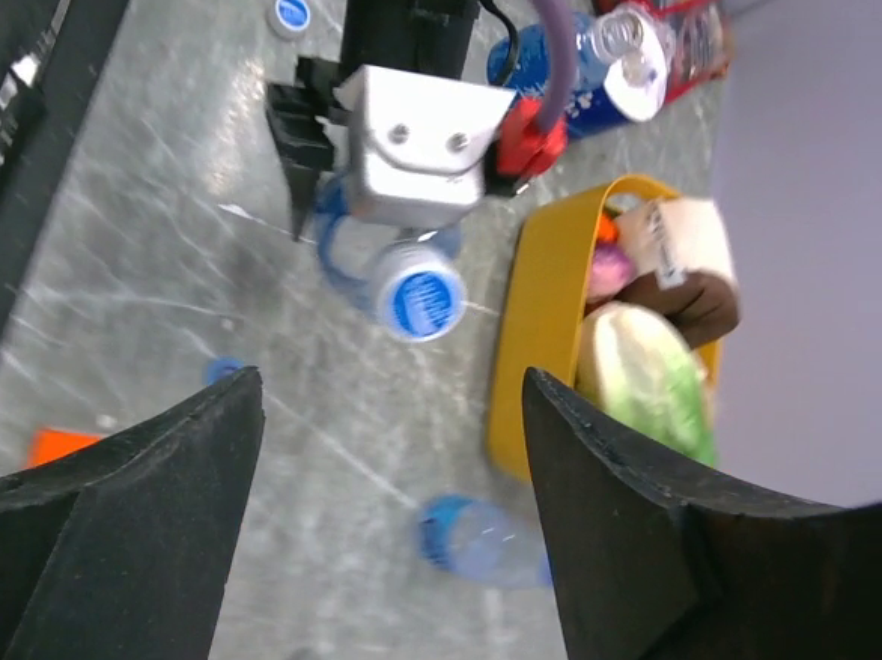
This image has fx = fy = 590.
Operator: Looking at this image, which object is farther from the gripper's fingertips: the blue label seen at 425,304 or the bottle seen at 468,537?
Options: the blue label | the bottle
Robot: the bottle
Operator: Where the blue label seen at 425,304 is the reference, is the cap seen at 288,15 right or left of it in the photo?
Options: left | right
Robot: left
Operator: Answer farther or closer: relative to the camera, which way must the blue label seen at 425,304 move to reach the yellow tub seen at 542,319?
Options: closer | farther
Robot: farther
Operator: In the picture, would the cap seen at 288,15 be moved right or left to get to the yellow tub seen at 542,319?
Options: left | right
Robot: right
